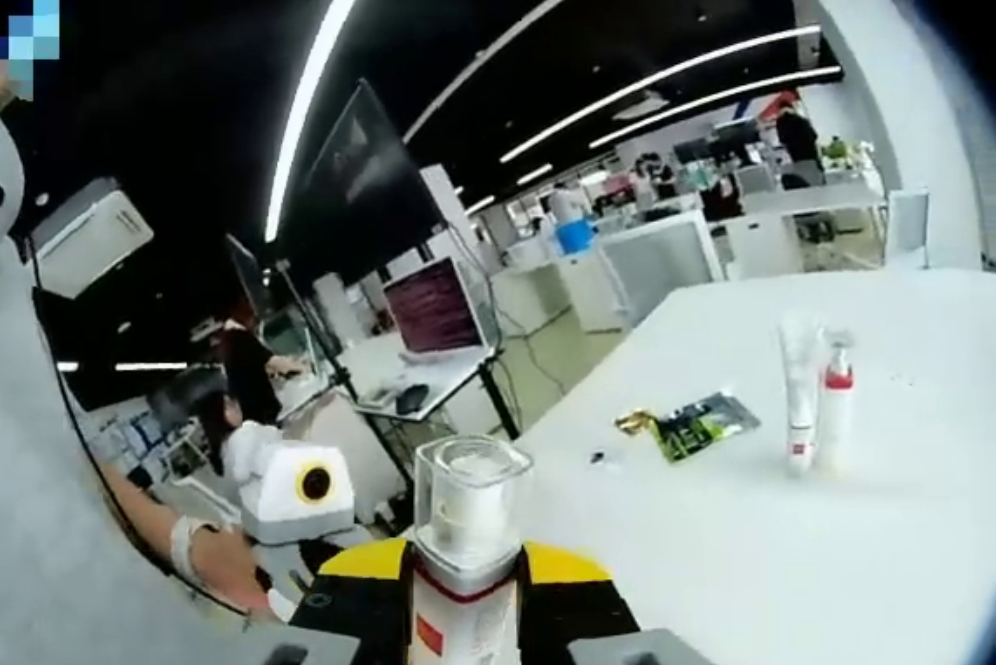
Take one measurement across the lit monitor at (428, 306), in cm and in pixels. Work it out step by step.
Actual size ≈ 20.9 cm
Edges: (416, 272), (445, 349)
Size in the image = √((445 - 416)² + (349 - 272)²) = 82 px
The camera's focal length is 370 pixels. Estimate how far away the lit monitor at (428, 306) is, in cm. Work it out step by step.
Distance from the camera = focal length × actual size / size in the image = 370 × 20.9 / 82 = 94.3 cm
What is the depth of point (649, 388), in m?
0.640
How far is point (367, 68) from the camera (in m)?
2.048
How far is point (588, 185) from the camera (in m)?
5.299
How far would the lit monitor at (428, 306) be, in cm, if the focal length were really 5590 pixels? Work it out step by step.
Distance from the camera = focal length × actual size / size in the image = 5590 × 20.9 / 82 = 1424.8 cm
